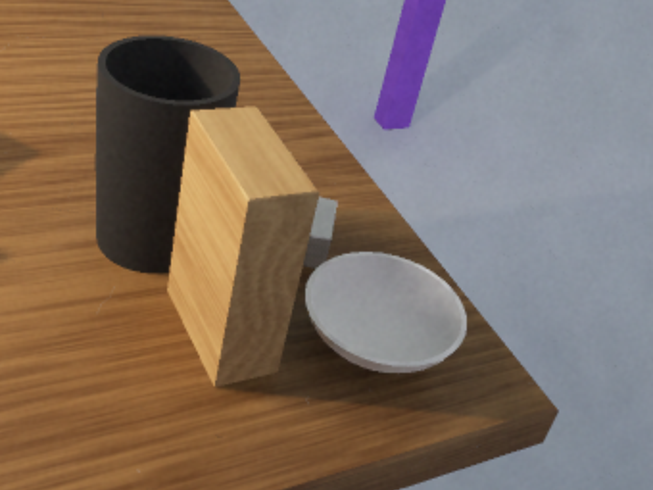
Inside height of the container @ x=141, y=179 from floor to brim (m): 0.102
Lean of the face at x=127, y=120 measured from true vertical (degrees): 1
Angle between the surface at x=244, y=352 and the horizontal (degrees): 90
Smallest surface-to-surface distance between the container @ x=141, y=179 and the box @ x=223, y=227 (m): 0.009
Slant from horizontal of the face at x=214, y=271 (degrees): 90
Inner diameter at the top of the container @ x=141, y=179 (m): 0.063
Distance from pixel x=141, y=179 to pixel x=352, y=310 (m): 0.135
